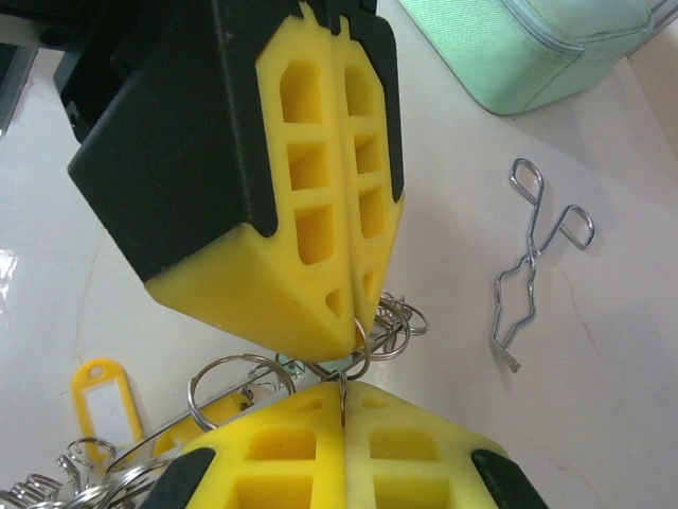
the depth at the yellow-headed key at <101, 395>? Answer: ~190 millimetres
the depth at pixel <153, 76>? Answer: ~63 millimetres
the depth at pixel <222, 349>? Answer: ~220 millimetres
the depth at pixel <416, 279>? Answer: ~291 millimetres
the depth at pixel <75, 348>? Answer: ~194 millimetres
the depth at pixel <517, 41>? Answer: ~360 millimetres
